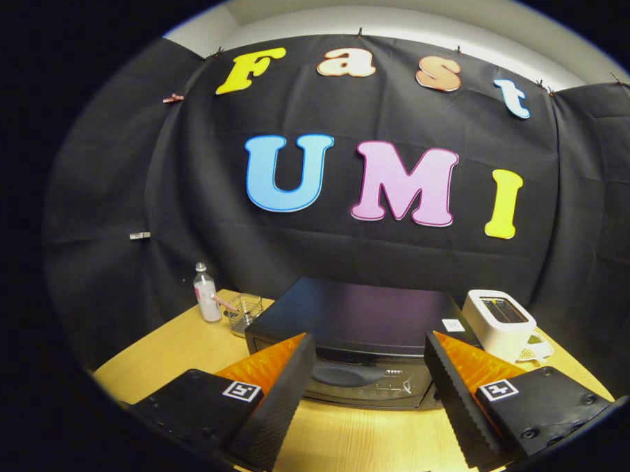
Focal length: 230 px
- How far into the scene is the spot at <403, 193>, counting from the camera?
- 0.702 meters
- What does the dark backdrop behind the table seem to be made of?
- Black fabric
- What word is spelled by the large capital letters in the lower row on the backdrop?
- UMI
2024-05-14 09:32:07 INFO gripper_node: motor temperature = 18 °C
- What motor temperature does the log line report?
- 18 °C
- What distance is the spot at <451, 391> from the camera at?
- 0.062 meters
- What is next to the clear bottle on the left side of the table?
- A small wire basket is next to the bottle.
